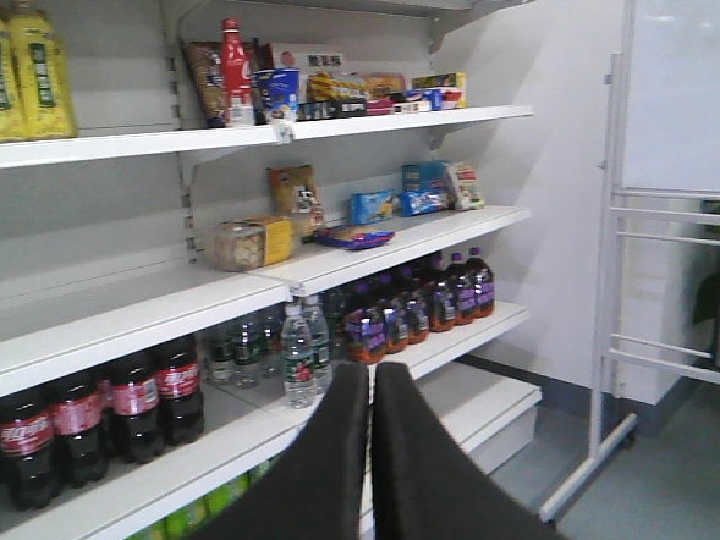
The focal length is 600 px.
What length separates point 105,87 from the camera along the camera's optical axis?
1.15m

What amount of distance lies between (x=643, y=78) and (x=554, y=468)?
3.600ft

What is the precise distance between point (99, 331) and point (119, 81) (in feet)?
1.68

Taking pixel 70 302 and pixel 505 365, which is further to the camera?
pixel 505 365

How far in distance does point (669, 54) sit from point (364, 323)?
34.91 inches

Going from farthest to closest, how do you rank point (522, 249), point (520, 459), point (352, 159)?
point (522, 249) → point (520, 459) → point (352, 159)

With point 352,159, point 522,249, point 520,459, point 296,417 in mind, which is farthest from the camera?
point 522,249

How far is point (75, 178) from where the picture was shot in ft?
3.83

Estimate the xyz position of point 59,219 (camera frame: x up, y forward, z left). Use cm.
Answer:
(9.6, 115.7, 56.8)

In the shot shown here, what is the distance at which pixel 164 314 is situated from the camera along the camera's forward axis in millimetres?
1023

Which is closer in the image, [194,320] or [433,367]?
[194,320]

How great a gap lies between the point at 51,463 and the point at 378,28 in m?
1.30

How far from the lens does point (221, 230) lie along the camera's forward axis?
1.25 metres

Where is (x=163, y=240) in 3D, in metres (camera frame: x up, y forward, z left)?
(0.064, 1.310, 0.424)

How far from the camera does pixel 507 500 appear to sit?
2.86 inches

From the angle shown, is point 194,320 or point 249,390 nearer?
point 194,320

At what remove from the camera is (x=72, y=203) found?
1.17m

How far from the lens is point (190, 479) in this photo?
107.3 cm

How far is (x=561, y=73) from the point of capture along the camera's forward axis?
69.13 inches

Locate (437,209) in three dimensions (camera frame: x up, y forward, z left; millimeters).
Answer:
(181, 1808, -230)

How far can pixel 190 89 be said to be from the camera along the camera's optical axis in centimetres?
126.6

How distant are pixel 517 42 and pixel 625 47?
0.56 meters

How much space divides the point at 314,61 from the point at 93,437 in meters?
0.97
